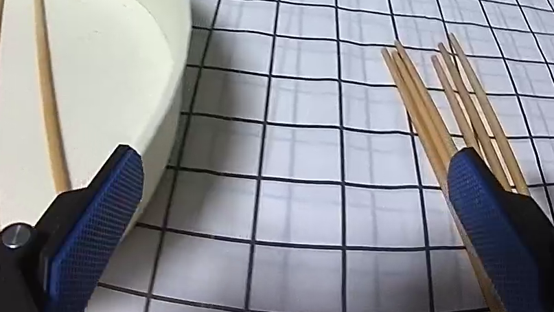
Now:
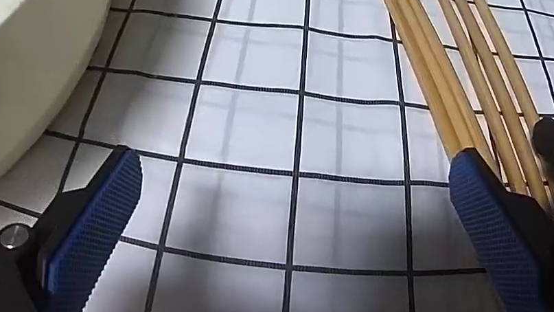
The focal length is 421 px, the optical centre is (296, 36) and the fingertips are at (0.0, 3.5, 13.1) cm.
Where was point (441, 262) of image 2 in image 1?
[457, 305]
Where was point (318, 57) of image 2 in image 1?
[353, 152]
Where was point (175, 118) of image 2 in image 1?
[244, 208]
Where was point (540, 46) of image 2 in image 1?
[530, 126]
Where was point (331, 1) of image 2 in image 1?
[359, 101]
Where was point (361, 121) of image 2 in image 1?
[390, 203]
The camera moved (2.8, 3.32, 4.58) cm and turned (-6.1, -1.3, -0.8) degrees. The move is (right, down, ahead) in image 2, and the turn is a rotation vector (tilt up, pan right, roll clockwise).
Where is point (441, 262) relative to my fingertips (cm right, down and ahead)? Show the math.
Match in image 1: (457, 305)
Lens distortion: too large to triangulate
Depth ≈ 14.1 cm
Right of the camera ≈ 5.7 cm
Down from the camera ≈ 8.9 cm
From the fingertips = (right, down, depth) − fingertips = (5.7, 8.9, 14.1) − (0.0, 3.5, 13.1) = (5.7, 5.4, 1.0) cm
If I closed now, would that point be between the fingertips? no
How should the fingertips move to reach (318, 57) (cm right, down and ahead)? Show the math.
Match in image 1: (353, 152)
Lens distortion: too large to triangulate
Depth ≈ 20.2 cm
Right of the camera = (x − centre x) × depth ÷ focal length = (318 − 296) × 20.2 ÷ 421 = 1.1 cm
Down from the camera = (y − centre y) × depth ÷ focal length = (57 − 36) × 20.2 ÷ 421 = 1.0 cm
From the fingertips = (right, down, depth) − fingertips = (1.1, 1.0, 20.2) − (0.0, 3.5, 13.1) = (1.1, -2.5, 7.1) cm
If I closed now, would that point be between the fingertips? no
